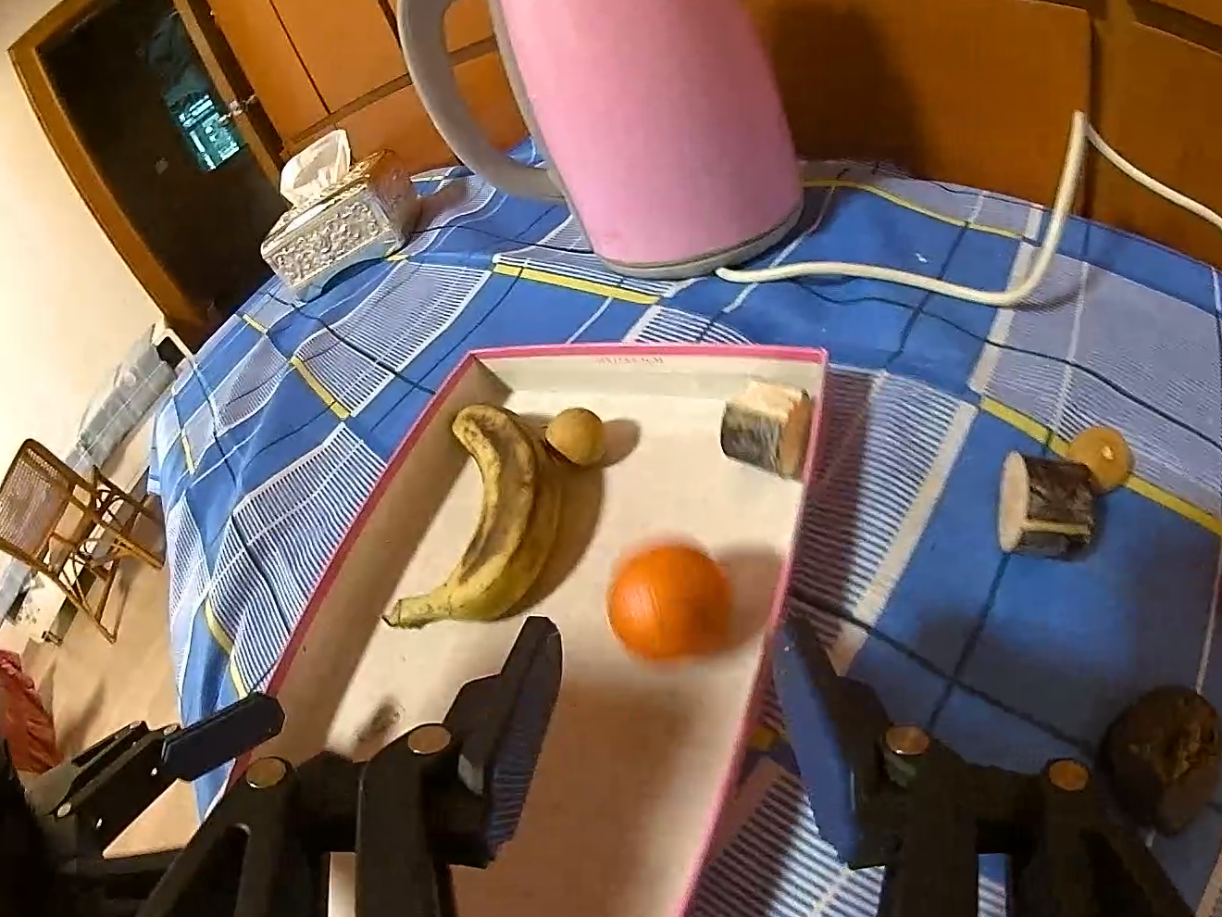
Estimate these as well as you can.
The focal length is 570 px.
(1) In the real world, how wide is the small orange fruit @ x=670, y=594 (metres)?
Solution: It measures about 0.037m.
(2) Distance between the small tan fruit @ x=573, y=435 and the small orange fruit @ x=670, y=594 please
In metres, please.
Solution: Estimated: 0.097m.
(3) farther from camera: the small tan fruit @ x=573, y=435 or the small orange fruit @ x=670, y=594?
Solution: The small tan fruit.
